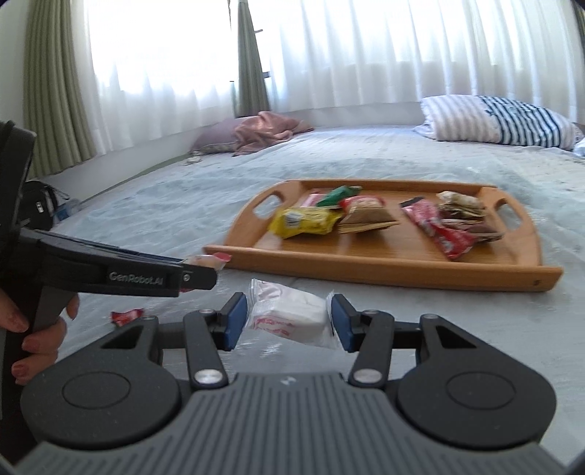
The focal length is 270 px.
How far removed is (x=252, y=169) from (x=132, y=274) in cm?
52.7

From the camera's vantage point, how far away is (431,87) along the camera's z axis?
124.4 centimetres

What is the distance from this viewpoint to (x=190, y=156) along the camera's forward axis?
50.72 inches

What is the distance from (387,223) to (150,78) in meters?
1.235

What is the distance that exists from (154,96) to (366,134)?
1005 millimetres

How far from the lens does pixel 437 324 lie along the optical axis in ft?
0.260

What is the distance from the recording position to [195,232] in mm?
385

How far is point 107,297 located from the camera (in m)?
0.255

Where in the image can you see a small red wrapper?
(126, 316)

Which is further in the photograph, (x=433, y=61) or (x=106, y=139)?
(x=433, y=61)

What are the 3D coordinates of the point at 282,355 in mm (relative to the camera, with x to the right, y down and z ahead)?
(-6, 85, 176)

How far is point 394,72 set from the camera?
1314 mm

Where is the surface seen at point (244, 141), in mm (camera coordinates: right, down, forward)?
(-202, -399, 1132)

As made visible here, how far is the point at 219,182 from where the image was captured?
1.934ft

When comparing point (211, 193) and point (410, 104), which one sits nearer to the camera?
point (211, 193)

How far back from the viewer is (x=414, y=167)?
19.75 inches

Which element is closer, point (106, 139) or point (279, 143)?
point (106, 139)

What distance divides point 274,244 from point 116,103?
3.379 feet
